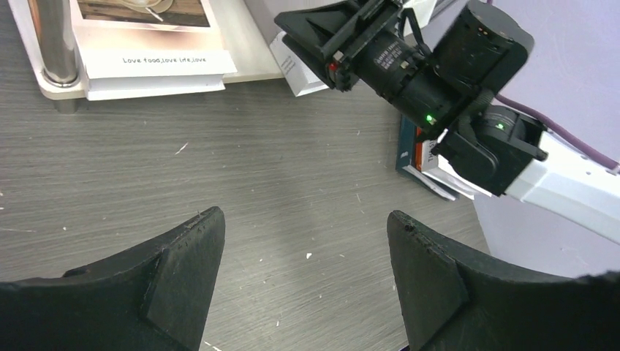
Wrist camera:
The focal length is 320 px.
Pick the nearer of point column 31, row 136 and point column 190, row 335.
The nearer one is point column 190, row 335.
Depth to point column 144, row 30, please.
Roughly 33.9 cm from the viewpoint.
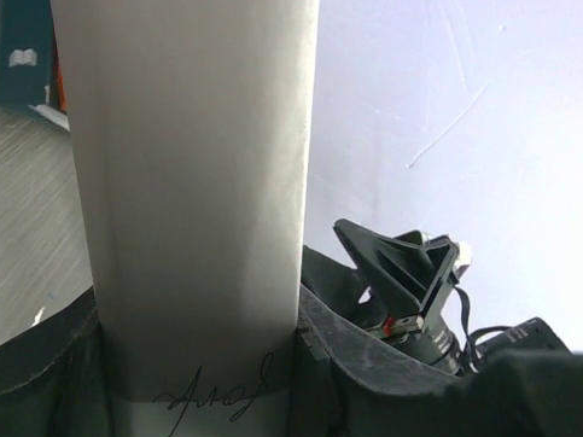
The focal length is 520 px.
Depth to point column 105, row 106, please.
Roughly 7.6 cm from the viewpoint.
